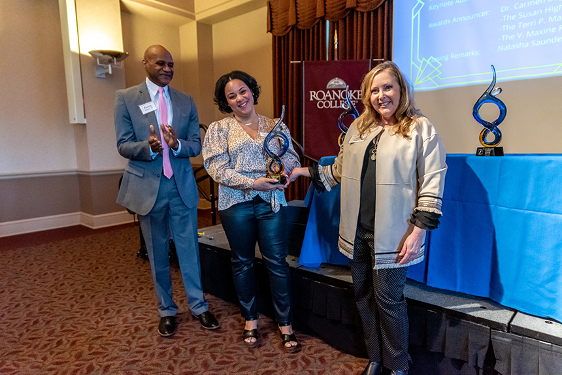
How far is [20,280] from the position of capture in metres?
2.77

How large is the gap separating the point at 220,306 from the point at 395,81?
5.94 ft

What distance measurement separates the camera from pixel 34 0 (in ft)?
13.4

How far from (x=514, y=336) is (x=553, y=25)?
220 centimetres

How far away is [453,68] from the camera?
286cm

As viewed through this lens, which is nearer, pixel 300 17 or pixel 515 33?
pixel 515 33

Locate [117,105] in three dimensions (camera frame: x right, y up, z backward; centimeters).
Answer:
(-90, 45, -183)

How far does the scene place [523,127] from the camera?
2682 millimetres

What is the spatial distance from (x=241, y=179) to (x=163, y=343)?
106 cm

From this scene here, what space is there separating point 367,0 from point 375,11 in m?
0.13

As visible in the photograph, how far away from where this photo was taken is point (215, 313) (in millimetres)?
2203

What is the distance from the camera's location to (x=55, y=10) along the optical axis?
4.25 metres

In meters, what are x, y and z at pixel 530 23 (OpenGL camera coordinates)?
(1.79, 1.18, -2.41)

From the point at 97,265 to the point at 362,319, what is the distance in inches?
102

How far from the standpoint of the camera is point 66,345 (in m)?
1.87

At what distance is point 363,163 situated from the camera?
1348 millimetres

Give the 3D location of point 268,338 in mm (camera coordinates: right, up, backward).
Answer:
(-68, -853, -1890)

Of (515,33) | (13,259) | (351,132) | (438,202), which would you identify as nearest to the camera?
(438,202)

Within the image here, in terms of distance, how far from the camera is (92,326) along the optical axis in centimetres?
207

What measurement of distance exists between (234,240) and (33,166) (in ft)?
12.9

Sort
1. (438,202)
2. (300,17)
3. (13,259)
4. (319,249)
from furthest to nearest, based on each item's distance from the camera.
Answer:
(300,17)
(13,259)
(319,249)
(438,202)

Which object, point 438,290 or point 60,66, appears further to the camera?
point 60,66
